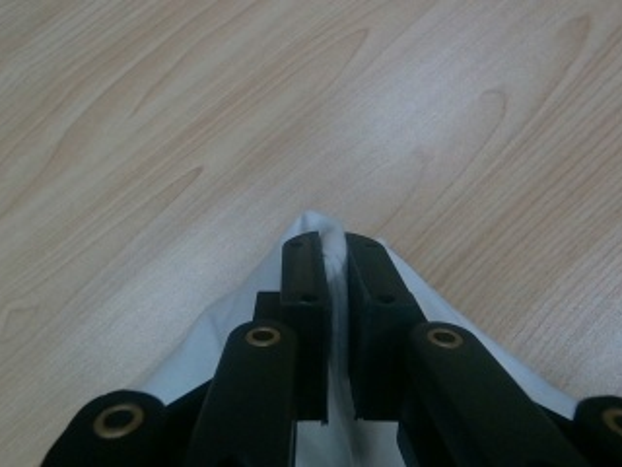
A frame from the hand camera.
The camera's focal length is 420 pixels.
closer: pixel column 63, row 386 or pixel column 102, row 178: pixel column 63, row 386
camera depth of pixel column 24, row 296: 18cm
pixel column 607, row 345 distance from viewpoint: 15cm
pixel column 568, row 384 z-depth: 14cm
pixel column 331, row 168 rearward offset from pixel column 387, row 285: 9cm
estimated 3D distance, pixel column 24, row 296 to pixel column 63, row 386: 4cm
